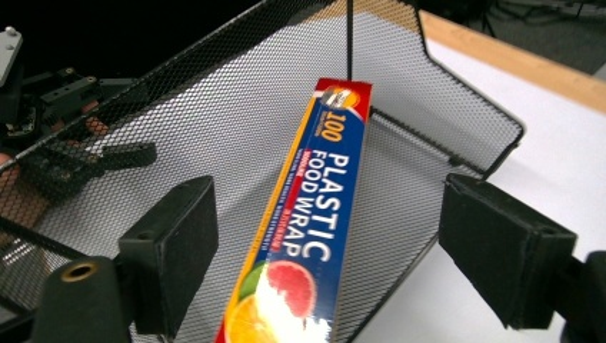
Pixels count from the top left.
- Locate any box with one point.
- [315, 215]
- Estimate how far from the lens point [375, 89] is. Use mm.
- The z-distance from the camera to point [375, 89] is 315 millimeters.
